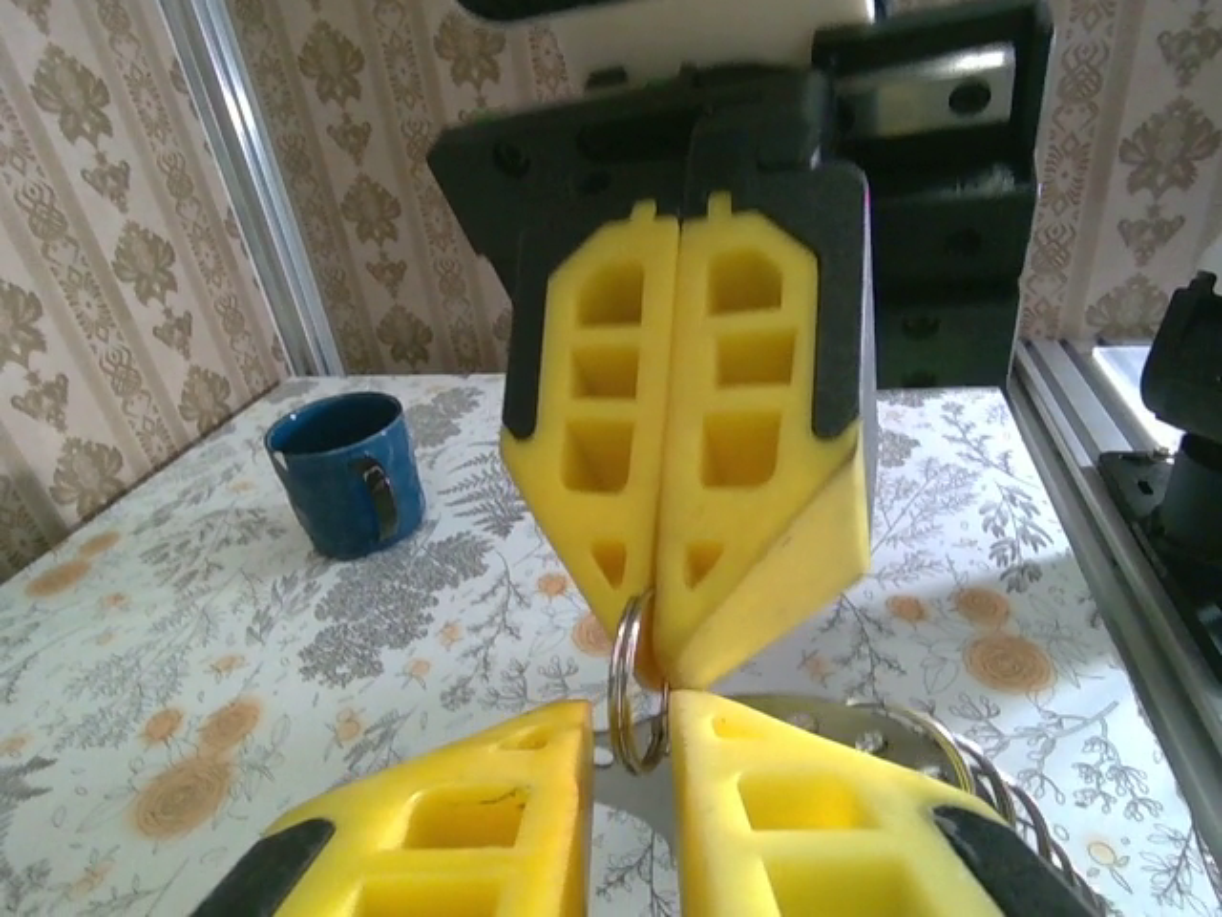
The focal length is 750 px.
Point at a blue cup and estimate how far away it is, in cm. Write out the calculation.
Location: (354, 478)
Edges: (289, 497), (412, 451)
Apparent size = sqrt((412 - 289)^2 + (497 - 451)^2) = 131 px
Physical size: about 8.2 cm
Distance from the camera = focal length * physical size / apparent size = 750 * 8.2 / 131 = 46.9 cm
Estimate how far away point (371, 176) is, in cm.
73.8
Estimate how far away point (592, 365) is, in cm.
10.9
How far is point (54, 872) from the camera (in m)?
0.323
